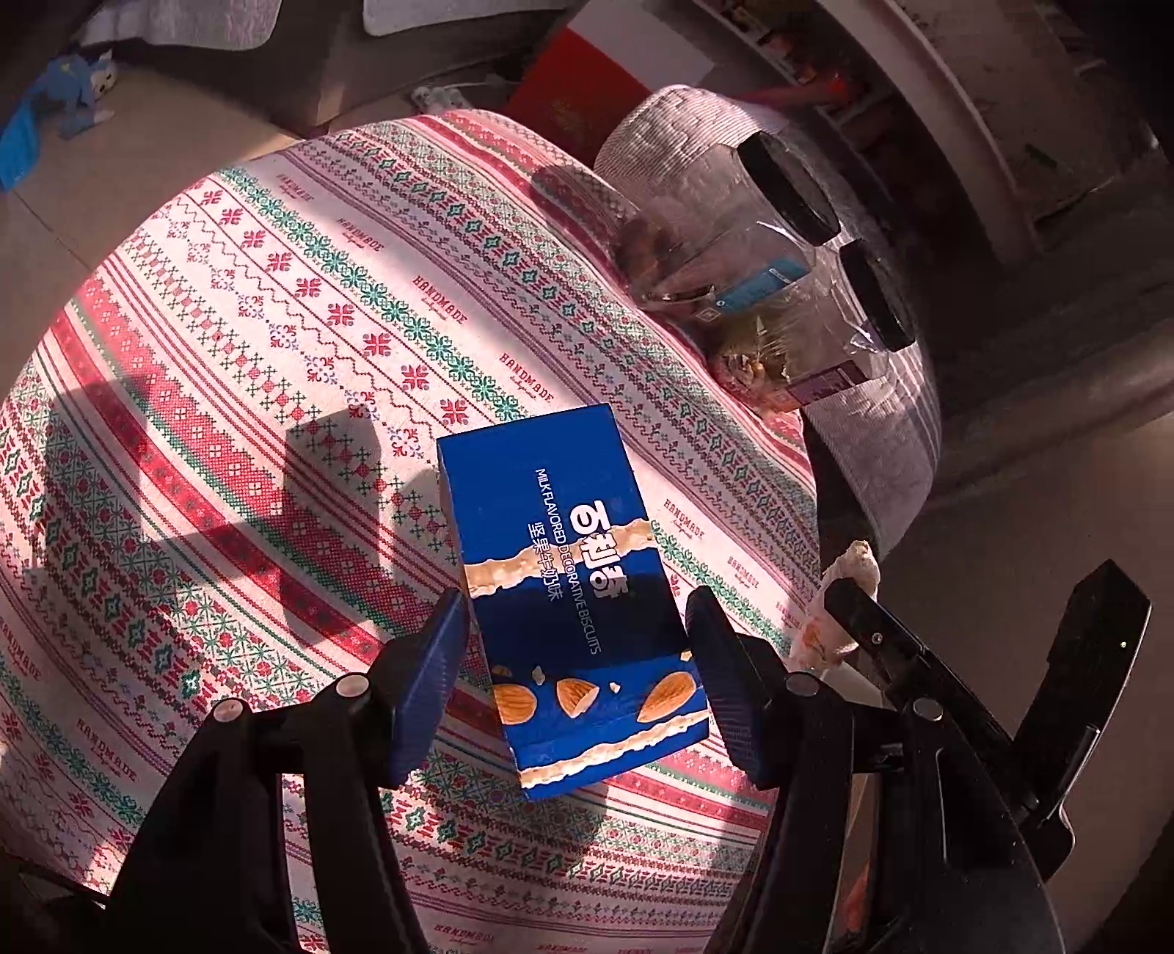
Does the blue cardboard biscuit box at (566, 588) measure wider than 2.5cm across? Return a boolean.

True

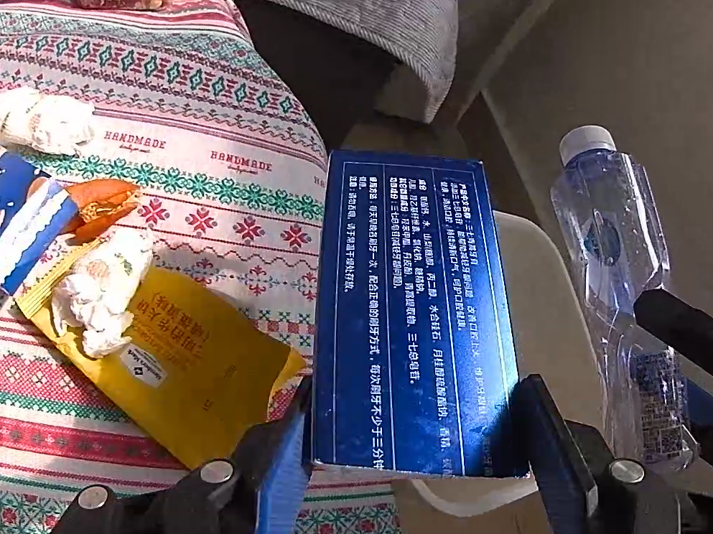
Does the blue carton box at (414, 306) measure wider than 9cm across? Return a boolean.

False

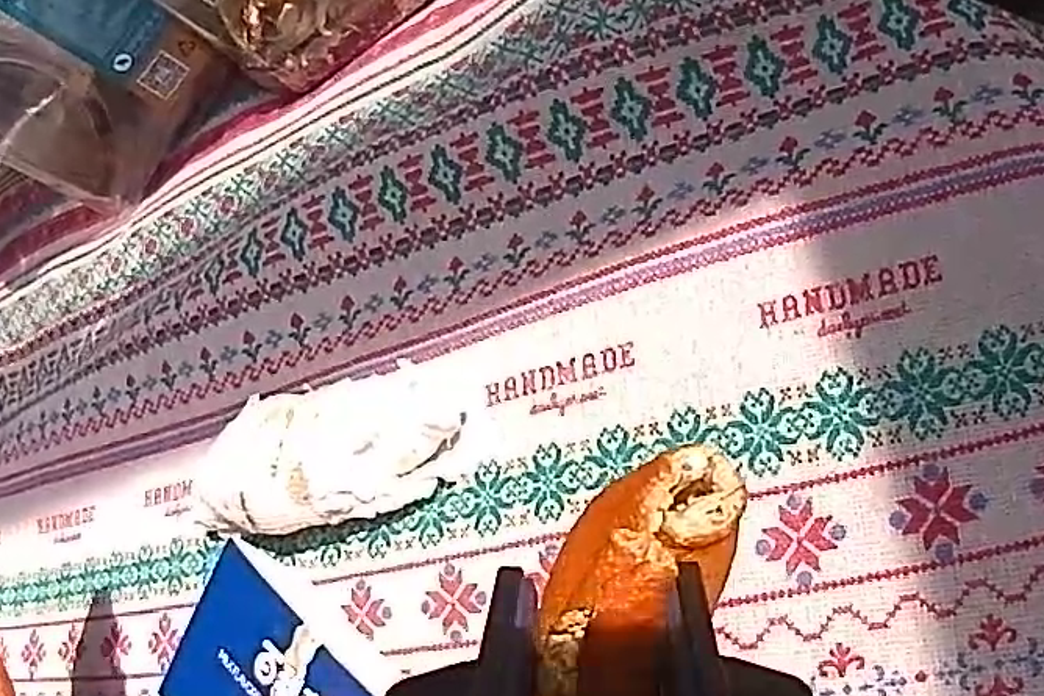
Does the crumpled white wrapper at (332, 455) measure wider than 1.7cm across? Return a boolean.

True

